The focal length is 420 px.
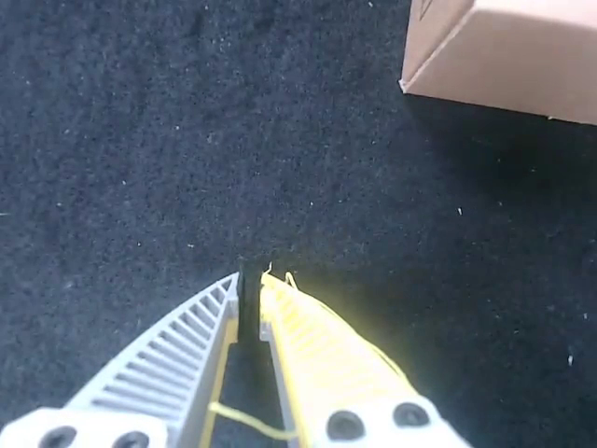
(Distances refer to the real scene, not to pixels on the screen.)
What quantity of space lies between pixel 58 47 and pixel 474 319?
16.6 cm

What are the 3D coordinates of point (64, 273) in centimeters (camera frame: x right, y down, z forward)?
(-7.1, 1.7, 13.5)

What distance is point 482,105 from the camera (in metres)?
0.143

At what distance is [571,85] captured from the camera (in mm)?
116

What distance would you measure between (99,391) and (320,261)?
0.075m

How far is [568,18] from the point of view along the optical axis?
8.8cm

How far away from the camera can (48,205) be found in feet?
0.453

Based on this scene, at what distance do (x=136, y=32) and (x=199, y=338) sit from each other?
0.106 metres

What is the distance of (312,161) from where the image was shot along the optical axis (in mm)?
139

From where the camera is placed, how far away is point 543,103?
0.132 meters

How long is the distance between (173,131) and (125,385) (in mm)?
84

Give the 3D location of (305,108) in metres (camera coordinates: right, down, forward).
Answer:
(0.006, -0.037, 0.141)

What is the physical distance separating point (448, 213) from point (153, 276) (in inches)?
3.77

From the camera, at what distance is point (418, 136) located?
0.141m

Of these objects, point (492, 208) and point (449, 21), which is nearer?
point (449, 21)

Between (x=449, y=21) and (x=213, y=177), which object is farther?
(x=213, y=177)

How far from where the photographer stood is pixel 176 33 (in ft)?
0.467

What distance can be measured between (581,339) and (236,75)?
0.142 m

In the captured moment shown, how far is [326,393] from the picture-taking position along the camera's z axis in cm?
8.3

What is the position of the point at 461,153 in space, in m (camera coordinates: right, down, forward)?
(0.058, -0.022, 0.142)

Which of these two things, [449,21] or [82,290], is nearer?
[449,21]
